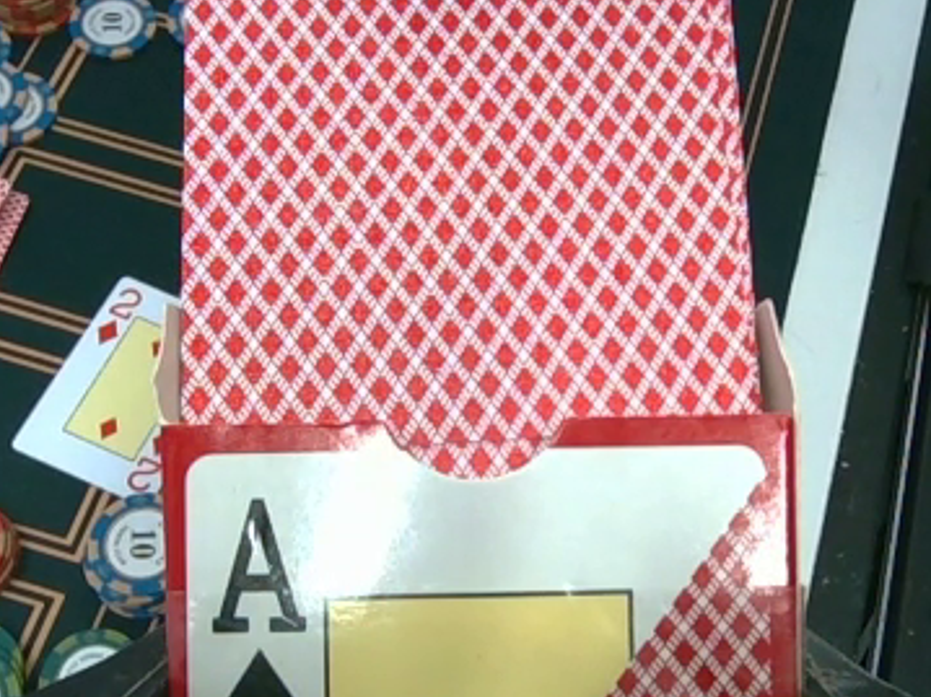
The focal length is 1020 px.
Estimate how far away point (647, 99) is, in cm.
11.7
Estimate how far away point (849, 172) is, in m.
0.489
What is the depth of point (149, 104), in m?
0.466
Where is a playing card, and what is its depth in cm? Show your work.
Location: (94, 423)
Endpoints: (79, 479), (166, 293)
Size in pixels = √((166 − 79)² + (479 − 293)²) = 205 px
Physical size ≈ 8.8 cm
Distance from the camera = focal length × physical size ÷ size in pixels = 1020 × 8.8 ÷ 205 = 43.8 cm
